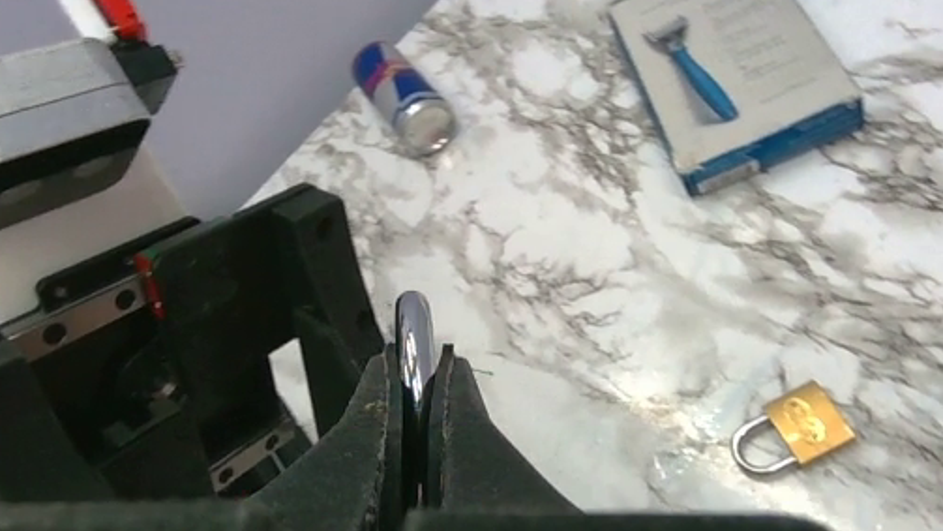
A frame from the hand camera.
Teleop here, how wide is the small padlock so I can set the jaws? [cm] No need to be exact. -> 4
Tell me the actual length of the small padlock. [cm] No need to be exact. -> 6
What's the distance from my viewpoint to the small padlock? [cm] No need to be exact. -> 38
